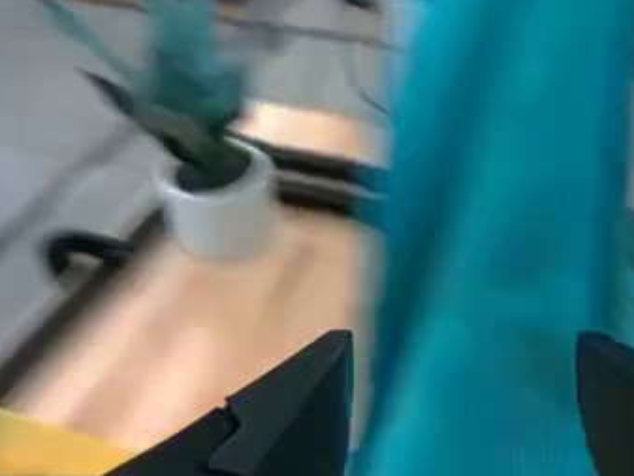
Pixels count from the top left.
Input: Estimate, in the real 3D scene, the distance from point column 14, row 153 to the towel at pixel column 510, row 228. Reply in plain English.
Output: Taking depth into account, point column 14, row 153 and the towel at pixel column 510, row 228 are 2.47 m apart.
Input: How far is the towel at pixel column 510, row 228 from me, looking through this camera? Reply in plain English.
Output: The depth of the towel at pixel column 510, row 228 is 0.12 m.
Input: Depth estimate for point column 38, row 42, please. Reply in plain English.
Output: From where the picture was taken, point column 38, row 42 is about 3.00 m away.
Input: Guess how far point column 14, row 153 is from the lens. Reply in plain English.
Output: Point column 14, row 153 sits 2.32 m from the camera.
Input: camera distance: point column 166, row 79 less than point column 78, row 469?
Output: Nope.
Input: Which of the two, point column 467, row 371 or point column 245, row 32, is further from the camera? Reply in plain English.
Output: For point column 467, row 371 versus point column 245, row 32, the deeper object is point column 245, row 32.
